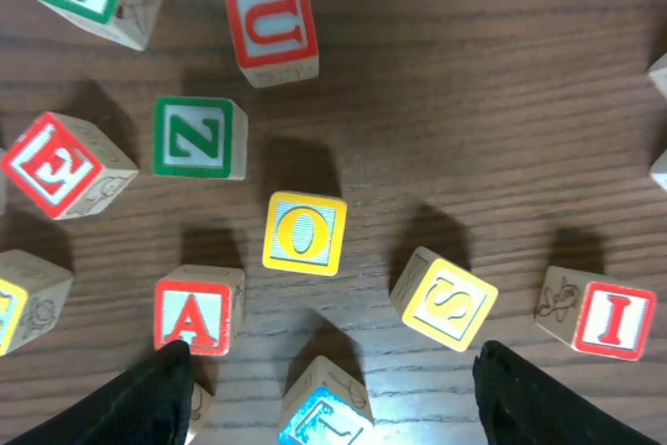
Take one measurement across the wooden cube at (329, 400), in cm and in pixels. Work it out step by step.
Actual size ≈ 3.8 cm
Edges: (283, 400), (368, 400)
Size in the image = 368 - 283 = 85 px
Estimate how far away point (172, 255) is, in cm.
18.3
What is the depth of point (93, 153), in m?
0.15
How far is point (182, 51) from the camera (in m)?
0.17
